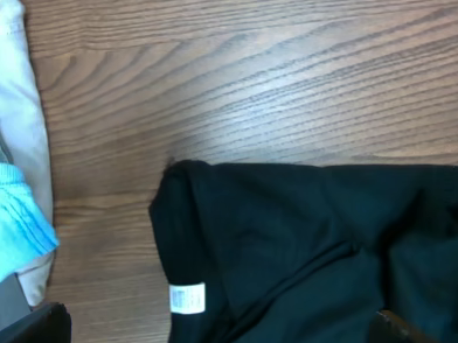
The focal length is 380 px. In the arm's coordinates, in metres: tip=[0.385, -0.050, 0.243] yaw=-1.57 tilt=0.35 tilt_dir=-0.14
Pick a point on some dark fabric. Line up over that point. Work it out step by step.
Dark fabric: pixel (317, 245)
Spot straight below the gripper: (205, 199)
Error right in the image: about 0.100 m
Error up in the image: about -0.042 m
Image right, in the arm's axes = (cos(yaw), sin(yaw)) = (cos(-1.57), sin(-1.57)) = (0.001, -1.000)
Image up, in the arm's axes = (-sin(yaw), cos(yaw)) = (1.000, 0.001)
Move = error right * image right + error up * image up = 0.100 * (0.001, -1.000) + (-0.042) * (1.000, 0.001) = (-0.042, -0.100) m
Target = tip + move = (0.385, -0.050) + (-0.042, -0.100) = (0.343, -0.150) m
Distance to move = sqrt((-0.042)^2 + (-0.100)^2) = 0.108 m
Lined up already (within 0.02 m)? 0.108 >= 0.02, so no
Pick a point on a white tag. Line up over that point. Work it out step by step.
White tag: pixel (187, 294)
Spot straight below the gripper: (205, 199)
Error right in the image: about -0.015 m
Error up in the image: about -0.088 m
Image right, in the arm's axes = (cos(yaw), sin(yaw)) = (cos(-1.57), sin(-1.57)) = (0.001, -1.000)
Image up, in the arm's axes = (-sin(yaw), cos(yaw)) = (1.000, 0.001)
Move = error right * image right + error up * image up = -0.015 * (0.001, -1.000) + (-0.088) * (1.000, 0.001) = (-0.088, 0.015) m
Target = tip + move = (0.385, -0.050) + (-0.088, 0.015) = (0.297, -0.035) m
Distance to move = sqrt((-0.088)^2 + 0.015^2) = 0.089 m
Lined up already (within 0.02 m)? 0.089 >= 0.02, so no
